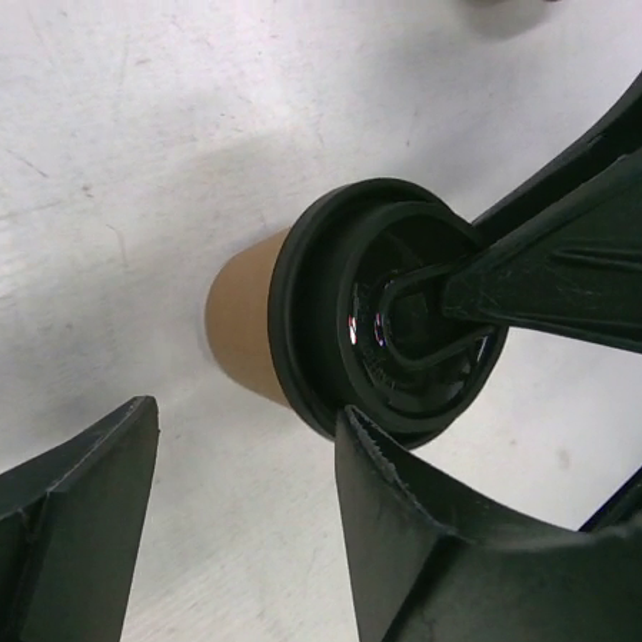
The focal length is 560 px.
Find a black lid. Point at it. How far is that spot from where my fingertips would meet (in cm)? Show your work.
Where the fingertips would meet: at (244, 414), depth ≈ 14.9 cm
Black lid: at (362, 336), depth ≈ 16.2 cm
Forward = object depth - fingertip depth = 16.2 - 14.9 = 1.3 cm
Right of the fingertips ≈ 3.4 cm
Down from the fingertips ≈ -2.1 cm
Distance = √(forward² + right² + down²) = √(1.3² + 3.4² + (-2.1)²) = 4.2 cm
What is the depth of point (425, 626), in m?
0.069
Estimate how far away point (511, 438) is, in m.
0.355
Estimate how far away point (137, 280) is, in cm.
23.3
